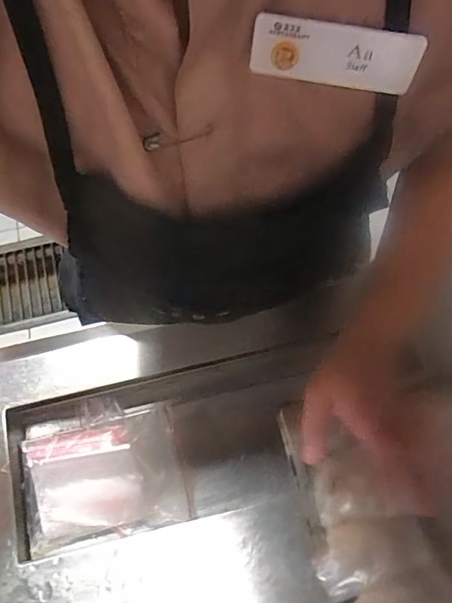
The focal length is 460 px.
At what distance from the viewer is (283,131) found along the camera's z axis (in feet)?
0.829

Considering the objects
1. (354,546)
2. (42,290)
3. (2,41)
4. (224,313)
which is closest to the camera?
(2,41)

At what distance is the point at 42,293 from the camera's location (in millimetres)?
1489

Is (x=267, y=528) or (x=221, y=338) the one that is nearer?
(x=267, y=528)

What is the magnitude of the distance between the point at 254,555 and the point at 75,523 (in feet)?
0.642

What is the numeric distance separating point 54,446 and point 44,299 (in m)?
1.054

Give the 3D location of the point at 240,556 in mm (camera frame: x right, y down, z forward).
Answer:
(16, 272, 486)

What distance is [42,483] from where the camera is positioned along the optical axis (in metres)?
0.508

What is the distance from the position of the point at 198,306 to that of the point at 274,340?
16.5cm

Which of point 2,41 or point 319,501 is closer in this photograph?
point 2,41

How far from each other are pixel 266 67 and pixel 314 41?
0.080ft

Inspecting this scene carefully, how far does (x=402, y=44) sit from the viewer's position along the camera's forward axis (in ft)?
0.676

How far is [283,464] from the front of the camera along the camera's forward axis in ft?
1.754

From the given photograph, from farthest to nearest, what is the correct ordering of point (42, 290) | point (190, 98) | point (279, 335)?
point (42, 290) → point (279, 335) → point (190, 98)

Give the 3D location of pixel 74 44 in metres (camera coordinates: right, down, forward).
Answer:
(-0.064, -0.109, 0.199)

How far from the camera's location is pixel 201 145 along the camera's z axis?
0.252m

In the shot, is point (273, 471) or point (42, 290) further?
point (42, 290)

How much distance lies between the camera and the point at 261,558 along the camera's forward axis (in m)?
0.481

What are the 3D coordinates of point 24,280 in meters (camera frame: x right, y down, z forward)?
(-0.639, -0.066, 1.465)

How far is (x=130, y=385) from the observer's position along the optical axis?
0.581 m

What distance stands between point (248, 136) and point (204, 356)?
1.415 feet

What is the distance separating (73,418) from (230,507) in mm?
221

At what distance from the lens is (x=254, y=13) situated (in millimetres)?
206
